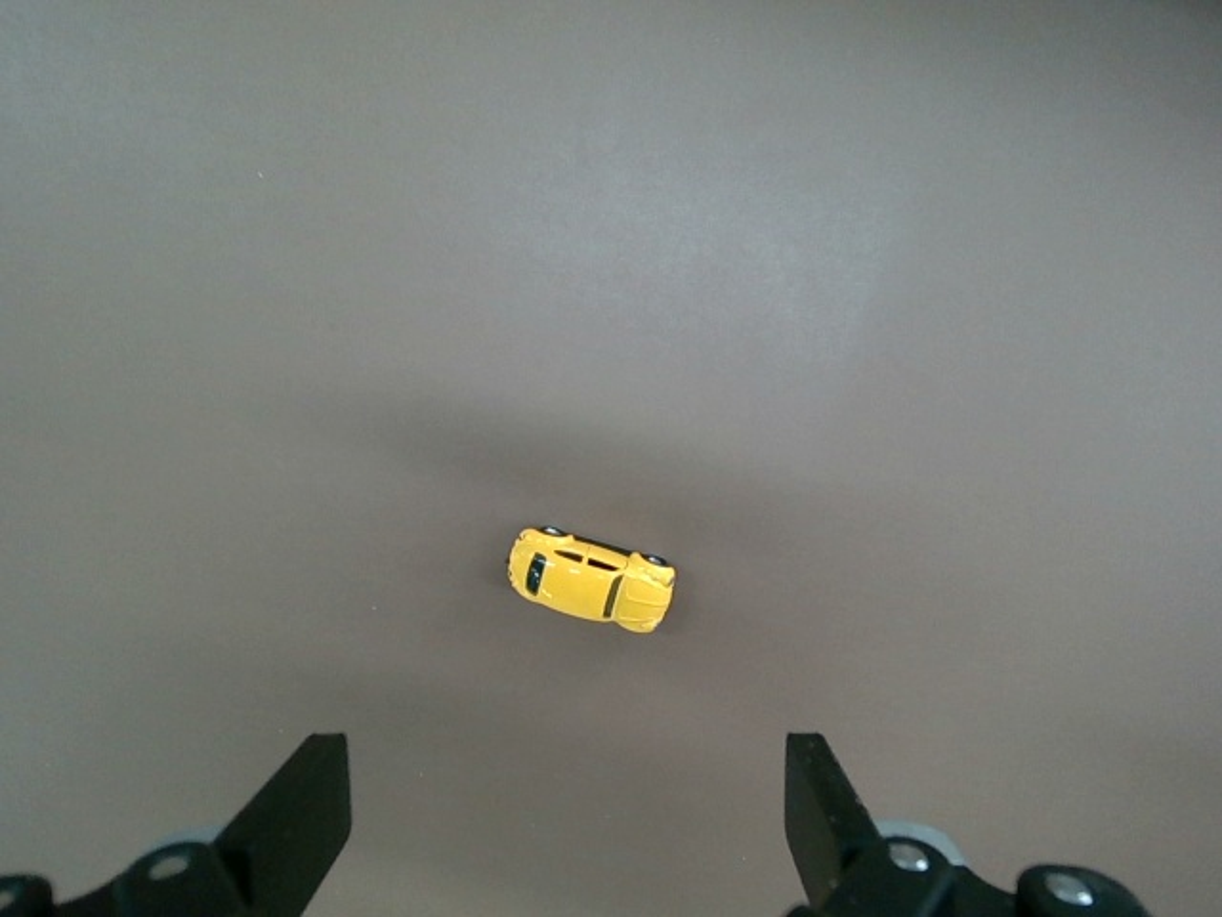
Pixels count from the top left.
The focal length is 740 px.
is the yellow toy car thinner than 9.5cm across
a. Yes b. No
a
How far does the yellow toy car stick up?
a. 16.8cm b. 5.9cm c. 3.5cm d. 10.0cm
c
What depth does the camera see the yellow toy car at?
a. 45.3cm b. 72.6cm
a
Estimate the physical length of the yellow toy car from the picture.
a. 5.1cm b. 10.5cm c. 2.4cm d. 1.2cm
b
